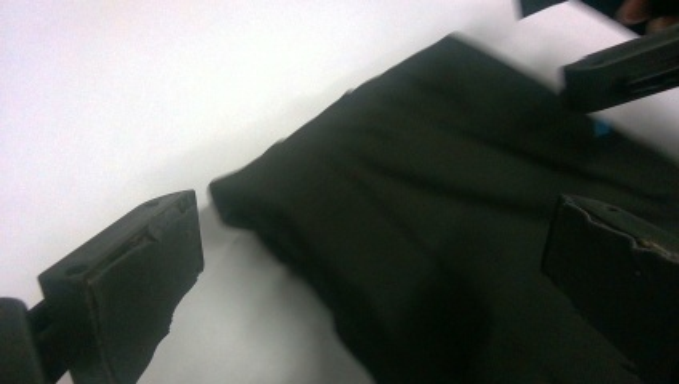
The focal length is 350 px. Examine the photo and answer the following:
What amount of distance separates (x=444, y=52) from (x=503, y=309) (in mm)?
150

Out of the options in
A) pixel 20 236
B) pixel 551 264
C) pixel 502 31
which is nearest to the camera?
pixel 551 264

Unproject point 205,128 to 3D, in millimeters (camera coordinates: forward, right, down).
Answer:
(160, -62, -29)

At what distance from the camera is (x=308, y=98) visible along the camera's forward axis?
7.22 inches

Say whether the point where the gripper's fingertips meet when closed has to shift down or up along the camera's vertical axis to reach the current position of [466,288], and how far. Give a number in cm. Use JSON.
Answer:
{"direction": "down", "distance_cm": 3.1}

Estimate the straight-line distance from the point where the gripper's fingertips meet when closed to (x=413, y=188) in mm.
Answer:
52

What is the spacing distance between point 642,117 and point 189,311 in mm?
321

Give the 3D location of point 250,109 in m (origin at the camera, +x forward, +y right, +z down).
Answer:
(0.171, -0.044, -0.041)

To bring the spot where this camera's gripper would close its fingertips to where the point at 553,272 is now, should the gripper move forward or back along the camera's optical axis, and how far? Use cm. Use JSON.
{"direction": "back", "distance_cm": 3.1}

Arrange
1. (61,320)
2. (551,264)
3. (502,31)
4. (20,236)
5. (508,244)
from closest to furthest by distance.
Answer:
1. (61,320)
2. (551,264)
3. (20,236)
4. (508,244)
5. (502,31)

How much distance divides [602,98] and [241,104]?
15.8 cm

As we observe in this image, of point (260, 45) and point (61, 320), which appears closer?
point (61, 320)

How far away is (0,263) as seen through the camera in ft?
0.38

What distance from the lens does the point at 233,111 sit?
16.8 cm

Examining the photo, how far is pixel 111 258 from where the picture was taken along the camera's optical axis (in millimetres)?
59

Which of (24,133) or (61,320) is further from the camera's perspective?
(24,133)

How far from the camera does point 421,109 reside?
0.19 m

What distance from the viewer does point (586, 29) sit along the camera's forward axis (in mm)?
305

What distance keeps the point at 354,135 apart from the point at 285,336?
0.308ft

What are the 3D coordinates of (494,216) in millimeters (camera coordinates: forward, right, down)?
(161, 72, 11)

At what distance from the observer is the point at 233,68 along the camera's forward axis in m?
0.18

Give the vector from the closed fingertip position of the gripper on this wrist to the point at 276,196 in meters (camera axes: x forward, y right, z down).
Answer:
(0.026, -0.035, -0.006)

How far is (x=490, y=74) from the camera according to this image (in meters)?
0.21

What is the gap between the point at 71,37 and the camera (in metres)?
0.17

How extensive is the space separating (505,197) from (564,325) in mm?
60

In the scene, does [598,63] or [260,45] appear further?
[260,45]
